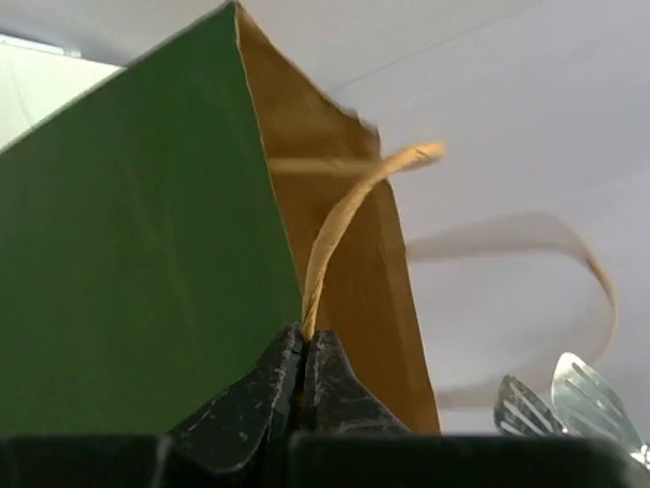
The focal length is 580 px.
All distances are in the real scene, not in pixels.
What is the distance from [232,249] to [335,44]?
535 mm

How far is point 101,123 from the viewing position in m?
0.247

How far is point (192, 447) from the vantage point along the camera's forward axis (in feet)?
0.237

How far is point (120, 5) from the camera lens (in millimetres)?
472

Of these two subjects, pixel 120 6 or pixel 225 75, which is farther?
pixel 120 6

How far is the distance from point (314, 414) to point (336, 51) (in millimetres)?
677

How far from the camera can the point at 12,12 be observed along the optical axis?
0.440 meters

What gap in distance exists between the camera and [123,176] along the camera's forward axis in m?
0.237

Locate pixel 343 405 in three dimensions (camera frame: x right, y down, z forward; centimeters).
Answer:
(0.3, 2.6, 9.1)

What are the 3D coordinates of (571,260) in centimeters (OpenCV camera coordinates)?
(32.3, 2.2, 74.6)

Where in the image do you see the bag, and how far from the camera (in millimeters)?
[92,301], 243 millimeters

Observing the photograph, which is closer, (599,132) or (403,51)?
(599,132)

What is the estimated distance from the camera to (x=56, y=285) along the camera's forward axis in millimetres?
258

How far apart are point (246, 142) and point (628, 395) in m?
0.719

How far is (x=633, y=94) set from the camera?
693 mm

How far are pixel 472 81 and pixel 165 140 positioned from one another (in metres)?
0.630

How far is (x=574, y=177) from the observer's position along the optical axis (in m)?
0.732

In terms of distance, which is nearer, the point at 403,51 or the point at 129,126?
the point at 129,126
